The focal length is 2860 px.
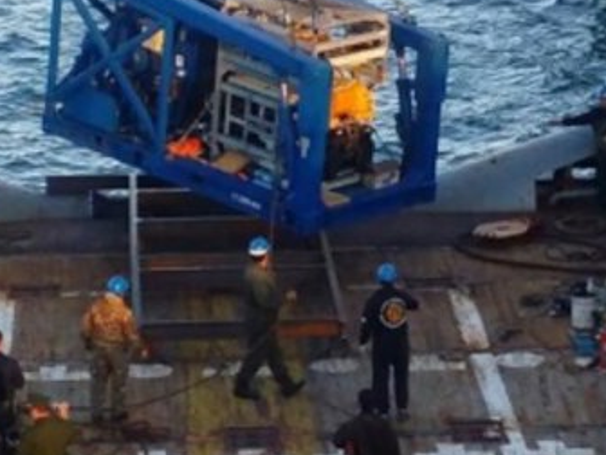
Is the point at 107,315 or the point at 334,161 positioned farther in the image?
the point at 334,161

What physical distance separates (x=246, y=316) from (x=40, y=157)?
16.6 metres

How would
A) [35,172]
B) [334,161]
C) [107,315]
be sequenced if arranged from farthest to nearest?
[35,172] → [334,161] → [107,315]

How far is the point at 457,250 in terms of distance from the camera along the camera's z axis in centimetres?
2582

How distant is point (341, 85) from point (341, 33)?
47 centimetres

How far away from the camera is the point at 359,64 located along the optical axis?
25189 mm

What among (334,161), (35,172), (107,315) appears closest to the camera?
(107,315)

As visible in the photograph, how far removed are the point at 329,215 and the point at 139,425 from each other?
3520 millimetres

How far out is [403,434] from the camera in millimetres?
22020

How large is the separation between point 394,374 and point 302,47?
3695 mm

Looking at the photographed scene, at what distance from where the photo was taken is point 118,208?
26382 millimetres

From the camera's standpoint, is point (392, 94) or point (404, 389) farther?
point (392, 94)

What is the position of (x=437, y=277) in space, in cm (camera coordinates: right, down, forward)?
(118, 44, 2520)

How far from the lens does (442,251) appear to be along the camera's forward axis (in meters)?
25.8

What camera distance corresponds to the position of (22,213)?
2650 cm

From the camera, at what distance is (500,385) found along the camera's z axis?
22.9 meters

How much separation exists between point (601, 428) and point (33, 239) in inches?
250

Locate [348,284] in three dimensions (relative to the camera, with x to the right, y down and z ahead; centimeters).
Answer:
(40, 50, 2514)

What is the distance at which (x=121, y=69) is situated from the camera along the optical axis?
25828 mm

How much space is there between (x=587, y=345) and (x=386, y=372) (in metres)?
2.32

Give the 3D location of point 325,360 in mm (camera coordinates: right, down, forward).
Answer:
(184, 1082, 23430)

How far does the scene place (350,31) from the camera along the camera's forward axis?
25.0 m

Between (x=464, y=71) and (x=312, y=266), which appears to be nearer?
(x=312, y=266)
